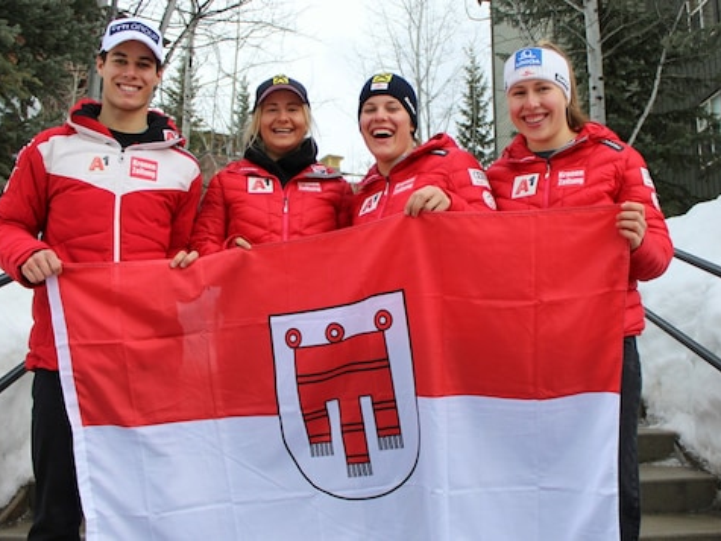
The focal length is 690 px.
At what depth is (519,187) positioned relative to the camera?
2799 millimetres

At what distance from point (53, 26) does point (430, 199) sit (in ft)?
17.9

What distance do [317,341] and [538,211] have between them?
3.25ft

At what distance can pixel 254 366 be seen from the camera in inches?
111

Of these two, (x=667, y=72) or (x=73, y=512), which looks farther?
(x=667, y=72)

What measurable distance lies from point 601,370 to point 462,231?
720 mm

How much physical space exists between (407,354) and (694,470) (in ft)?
8.12

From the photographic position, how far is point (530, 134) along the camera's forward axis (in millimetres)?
2805

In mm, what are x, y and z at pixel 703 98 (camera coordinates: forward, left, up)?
(15170, -7630, 3833)

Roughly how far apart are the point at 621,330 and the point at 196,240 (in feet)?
5.88

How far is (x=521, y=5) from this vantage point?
40.4ft

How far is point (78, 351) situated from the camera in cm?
277

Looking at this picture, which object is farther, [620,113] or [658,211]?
[620,113]

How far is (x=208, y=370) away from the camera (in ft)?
9.38

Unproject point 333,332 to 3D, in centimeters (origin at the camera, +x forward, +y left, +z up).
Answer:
(276, 11, -24)

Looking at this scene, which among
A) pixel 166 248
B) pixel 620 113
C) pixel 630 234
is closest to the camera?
pixel 630 234

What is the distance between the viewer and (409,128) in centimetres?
304

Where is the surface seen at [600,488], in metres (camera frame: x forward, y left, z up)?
(2.42, -0.85, -0.77)

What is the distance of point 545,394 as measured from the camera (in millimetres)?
2534

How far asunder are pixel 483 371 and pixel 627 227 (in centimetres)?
74

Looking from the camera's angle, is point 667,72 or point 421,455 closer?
point 421,455

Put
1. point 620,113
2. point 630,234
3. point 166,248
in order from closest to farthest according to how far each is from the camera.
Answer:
point 630,234 < point 166,248 < point 620,113

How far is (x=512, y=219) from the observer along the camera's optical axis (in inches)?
103
